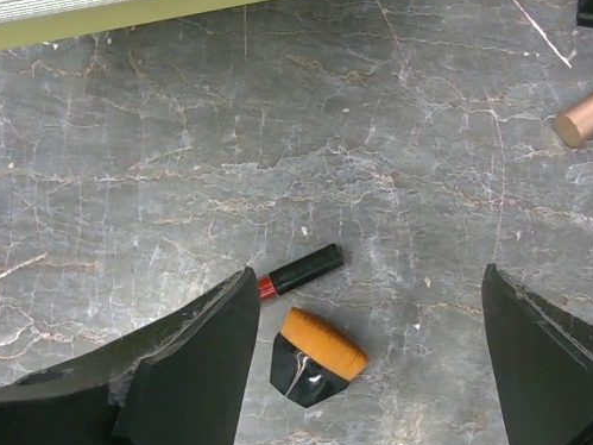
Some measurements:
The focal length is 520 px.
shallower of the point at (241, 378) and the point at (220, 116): point at (241, 378)
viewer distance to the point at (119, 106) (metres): 0.314
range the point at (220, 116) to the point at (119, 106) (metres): 0.059
